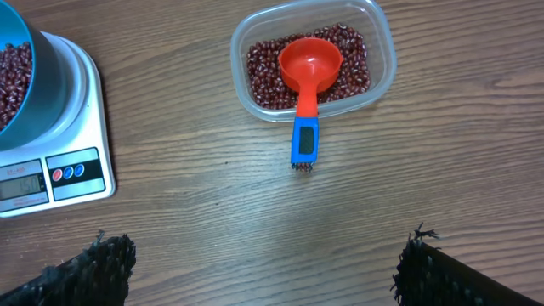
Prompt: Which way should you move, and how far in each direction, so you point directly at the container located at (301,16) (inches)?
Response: right: 1.2, up: 3.2

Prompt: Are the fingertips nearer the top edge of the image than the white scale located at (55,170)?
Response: no

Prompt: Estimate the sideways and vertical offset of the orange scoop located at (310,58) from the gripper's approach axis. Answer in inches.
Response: right: 1.8, up: 1.5

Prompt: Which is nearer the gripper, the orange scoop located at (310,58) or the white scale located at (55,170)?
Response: orange scoop

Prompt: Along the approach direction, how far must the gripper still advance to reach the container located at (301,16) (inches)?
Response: 9.9

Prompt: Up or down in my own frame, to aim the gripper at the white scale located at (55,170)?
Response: down

